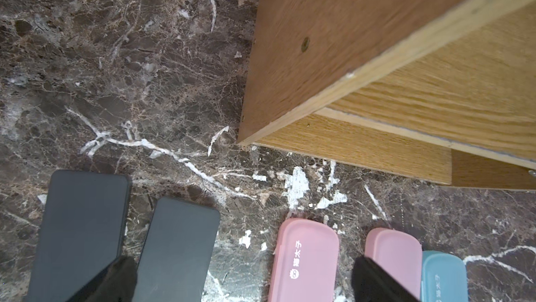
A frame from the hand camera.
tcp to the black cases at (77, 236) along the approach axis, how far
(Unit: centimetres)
about 8.9 centimetres

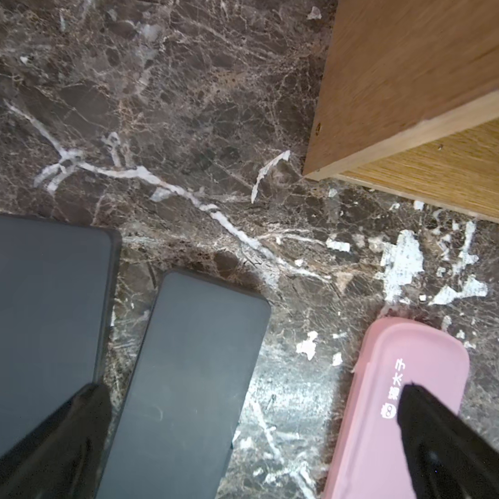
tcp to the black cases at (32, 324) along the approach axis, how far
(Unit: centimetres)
about 6.4 centimetres

